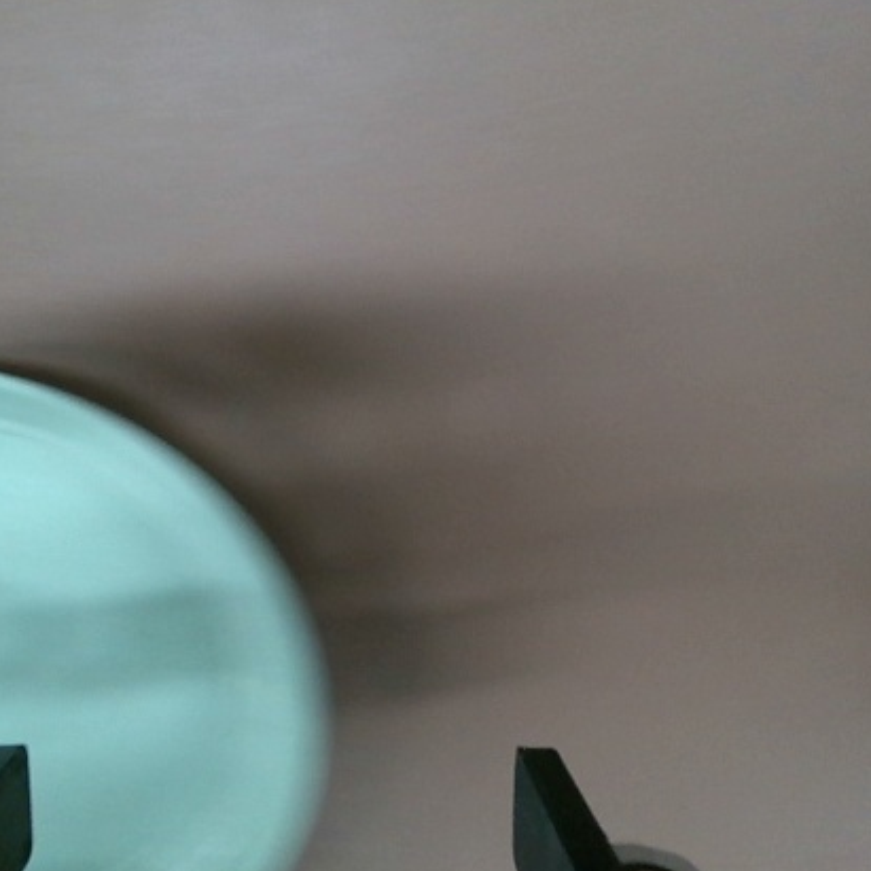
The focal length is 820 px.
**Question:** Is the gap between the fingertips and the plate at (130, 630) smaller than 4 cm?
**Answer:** no

